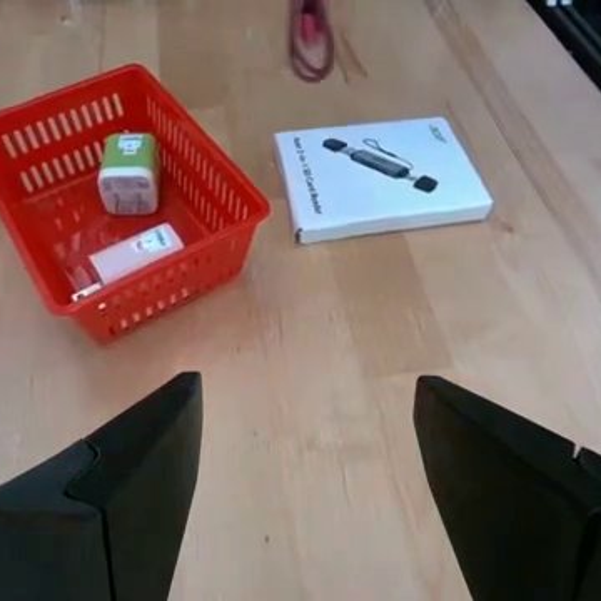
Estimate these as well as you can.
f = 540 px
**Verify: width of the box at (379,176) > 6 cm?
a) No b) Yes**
b)

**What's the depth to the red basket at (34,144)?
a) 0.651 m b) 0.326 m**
b)

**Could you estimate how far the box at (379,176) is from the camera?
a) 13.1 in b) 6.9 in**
a)

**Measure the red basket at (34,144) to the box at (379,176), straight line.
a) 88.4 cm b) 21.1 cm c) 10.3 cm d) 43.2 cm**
b)

